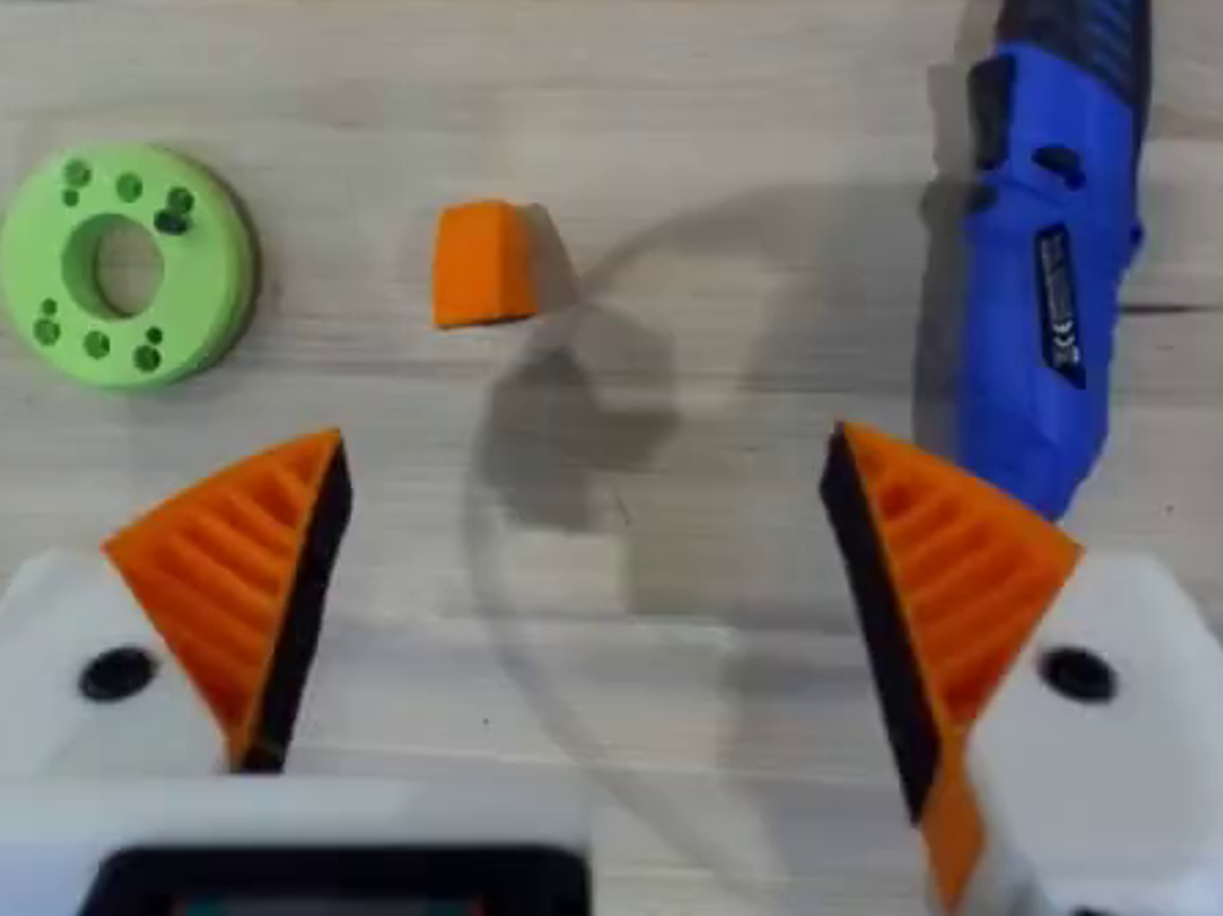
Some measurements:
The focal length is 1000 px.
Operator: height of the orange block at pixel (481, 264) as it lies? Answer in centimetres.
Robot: 8.8cm.
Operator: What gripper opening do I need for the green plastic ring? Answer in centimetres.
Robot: 9.1cm.
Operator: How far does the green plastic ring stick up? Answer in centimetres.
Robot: 2.2cm.
